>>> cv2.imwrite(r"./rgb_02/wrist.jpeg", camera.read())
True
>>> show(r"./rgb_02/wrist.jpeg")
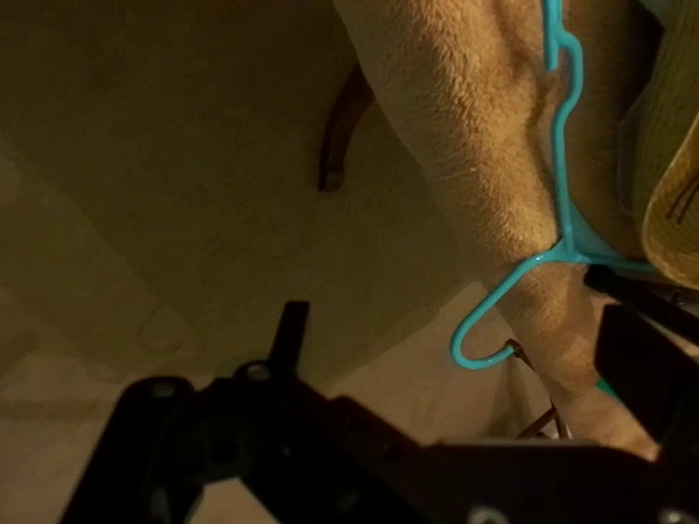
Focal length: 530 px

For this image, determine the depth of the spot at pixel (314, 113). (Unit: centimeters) It's about 99.9 cm away.
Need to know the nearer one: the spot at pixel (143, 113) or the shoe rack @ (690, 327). The shoe rack @ (690, 327) is the nearer one.
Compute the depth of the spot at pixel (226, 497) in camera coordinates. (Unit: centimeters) That's 131.9 cm.
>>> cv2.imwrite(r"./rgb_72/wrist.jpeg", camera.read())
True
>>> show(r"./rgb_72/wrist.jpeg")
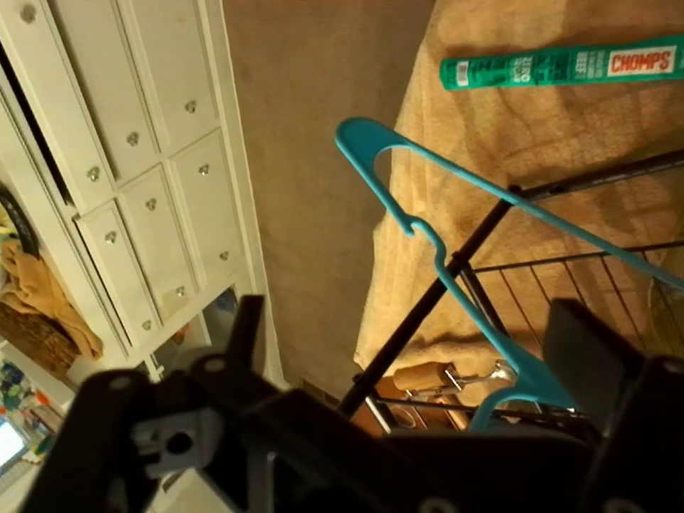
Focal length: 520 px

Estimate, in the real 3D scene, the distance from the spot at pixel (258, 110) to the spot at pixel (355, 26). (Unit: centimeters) 53.4 cm
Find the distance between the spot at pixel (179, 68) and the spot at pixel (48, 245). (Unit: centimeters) Close to 68.3 cm.
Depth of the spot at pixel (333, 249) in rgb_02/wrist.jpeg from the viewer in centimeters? The depth is 114.1 cm.
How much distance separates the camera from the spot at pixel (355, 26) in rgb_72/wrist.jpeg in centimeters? Looks like 144.0 cm.
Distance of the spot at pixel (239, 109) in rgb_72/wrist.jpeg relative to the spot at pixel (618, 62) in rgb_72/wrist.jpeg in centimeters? Around 161.4 cm.
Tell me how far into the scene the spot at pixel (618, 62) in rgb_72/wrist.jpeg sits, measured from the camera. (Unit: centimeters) The depth is 44.7 cm.
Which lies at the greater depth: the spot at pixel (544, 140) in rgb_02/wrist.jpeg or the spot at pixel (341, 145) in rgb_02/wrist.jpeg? That's the spot at pixel (341, 145) in rgb_02/wrist.jpeg.
